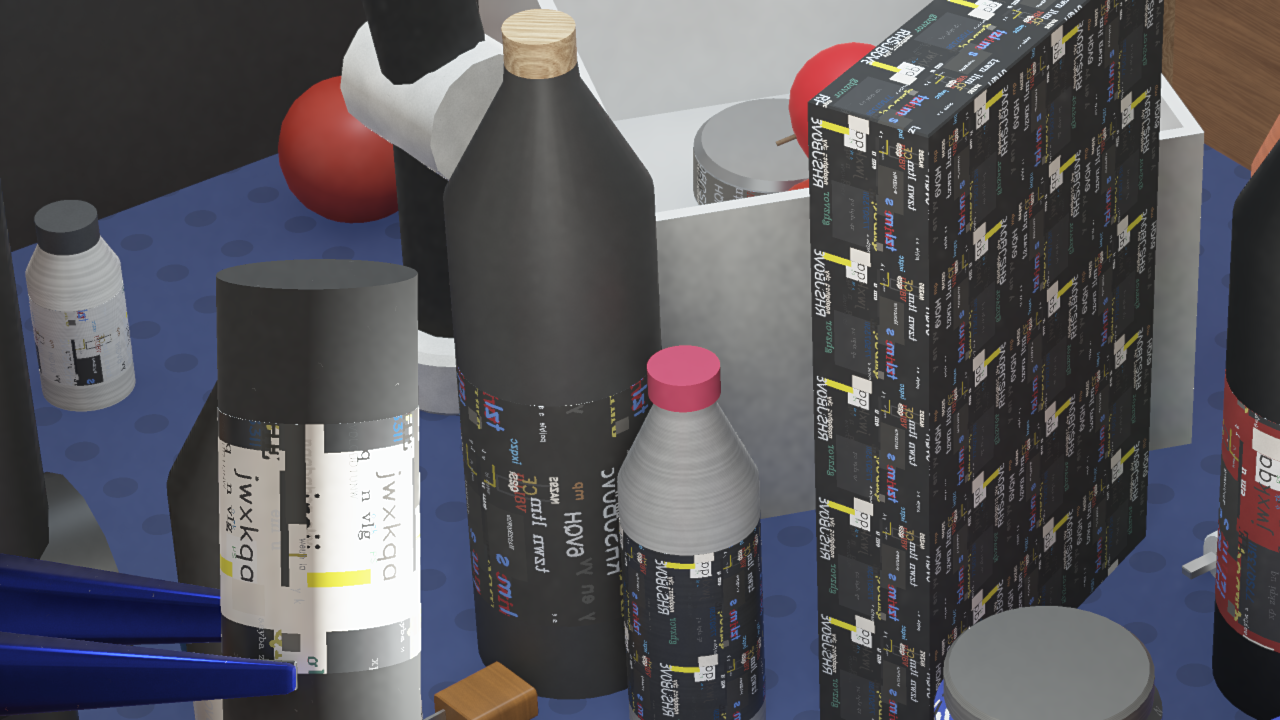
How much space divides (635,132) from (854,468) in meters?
0.544

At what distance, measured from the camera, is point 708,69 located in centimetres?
221.2

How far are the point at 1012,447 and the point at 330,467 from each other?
0.580 metres

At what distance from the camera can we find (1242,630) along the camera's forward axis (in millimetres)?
1754

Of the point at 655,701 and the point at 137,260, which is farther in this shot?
the point at 137,260

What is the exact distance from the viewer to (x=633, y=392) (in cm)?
172.9

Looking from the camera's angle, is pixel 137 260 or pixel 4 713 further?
pixel 137 260

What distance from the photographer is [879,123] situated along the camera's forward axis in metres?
1.595

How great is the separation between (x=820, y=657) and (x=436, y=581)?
0.684 feet

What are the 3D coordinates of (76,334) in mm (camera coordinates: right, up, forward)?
(-271, 12, 1982)

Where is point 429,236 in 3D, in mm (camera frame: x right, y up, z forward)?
(-100, 59, 1953)

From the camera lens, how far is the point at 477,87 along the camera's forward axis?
189.9 centimetres

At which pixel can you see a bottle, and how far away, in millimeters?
(691, 552), 1700 millimeters

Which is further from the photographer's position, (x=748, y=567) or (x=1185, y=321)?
(x=1185, y=321)

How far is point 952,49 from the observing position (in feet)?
5.379

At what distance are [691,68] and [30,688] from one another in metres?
1.053

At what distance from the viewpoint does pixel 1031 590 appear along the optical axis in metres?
1.792

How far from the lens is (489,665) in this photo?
179.9cm
